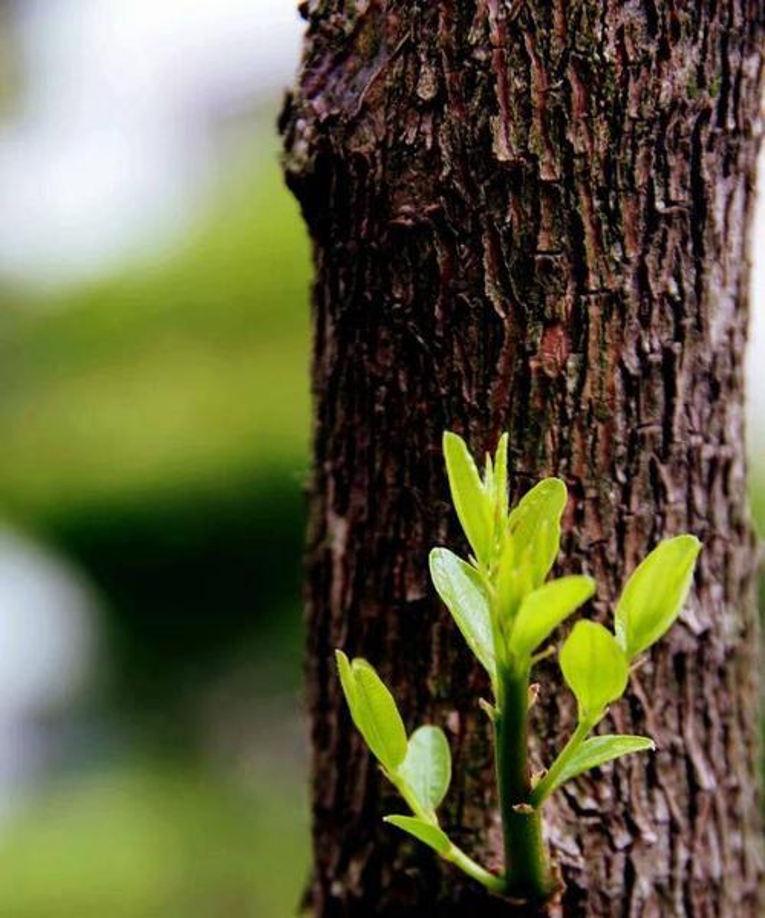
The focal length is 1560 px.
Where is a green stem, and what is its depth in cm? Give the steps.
Position in the image: (519, 794)
Endpoints: (507, 669), (528, 898)
Apparent size = √((528 − 507)² + (898 − 669)²) = 230 px
Physical size ≈ 4.7 cm
Distance = focal length × physical size / apparent size = 1560 × 4.7 / 230 = 31.9 cm
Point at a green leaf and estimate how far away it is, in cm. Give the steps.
Position in the image: (468, 496)
Endpoints: (450, 432), (485, 562)
Apparent size = √((485 − 450)² + (562 − 432)²) = 135 px
Physical size ≈ 2.7 cm
Distance = focal length × physical size / apparent size = 1560 × 2.7 / 135 = 31.2 cm
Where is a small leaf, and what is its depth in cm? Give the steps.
Position in the image: (464, 602)
Endpoints: (439, 548), (493, 677)
Apparent size = √((493 − 439)² + (677 − 548)²) = 140 px
Physical size ≈ 2.8 cm
Distance = focal length × physical size / apparent size = 1560 × 2.8 / 140 = 31.2 cm
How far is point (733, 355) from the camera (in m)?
0.40
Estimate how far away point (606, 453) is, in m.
0.39
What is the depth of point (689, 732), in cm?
41.1
